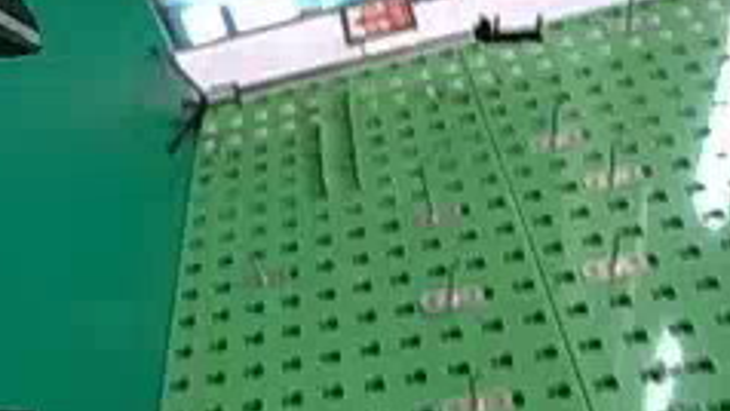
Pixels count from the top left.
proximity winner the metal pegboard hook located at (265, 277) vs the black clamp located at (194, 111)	the metal pegboard hook
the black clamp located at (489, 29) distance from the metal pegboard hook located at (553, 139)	8.0 inches
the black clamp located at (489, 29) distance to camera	40.3 inches
